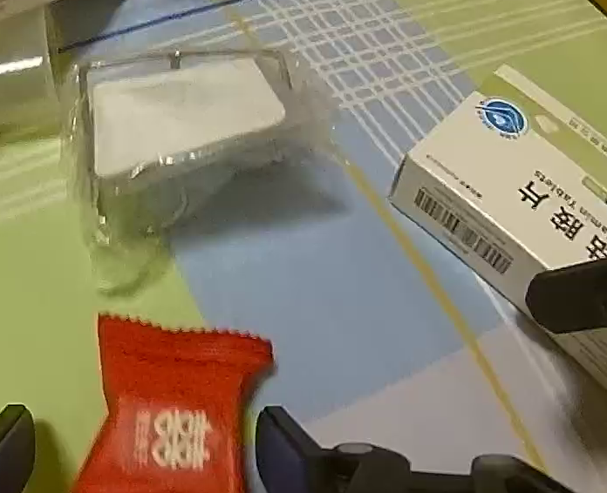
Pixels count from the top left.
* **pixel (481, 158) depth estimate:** 20 cm
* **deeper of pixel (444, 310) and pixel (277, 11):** pixel (277, 11)
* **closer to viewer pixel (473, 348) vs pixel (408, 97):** pixel (473, 348)
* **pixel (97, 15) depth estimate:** 25 cm
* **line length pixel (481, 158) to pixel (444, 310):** 5 cm
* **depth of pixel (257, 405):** 17 cm
